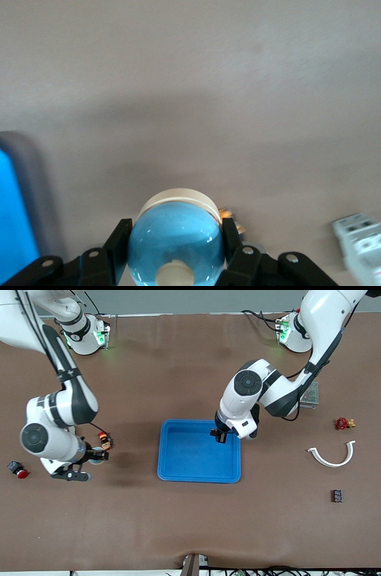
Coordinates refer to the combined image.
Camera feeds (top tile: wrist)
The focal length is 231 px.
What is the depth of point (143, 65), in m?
0.248
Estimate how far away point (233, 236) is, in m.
0.129
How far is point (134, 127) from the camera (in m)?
0.265
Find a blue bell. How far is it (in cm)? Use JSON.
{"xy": [176, 244], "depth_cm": 11.9}
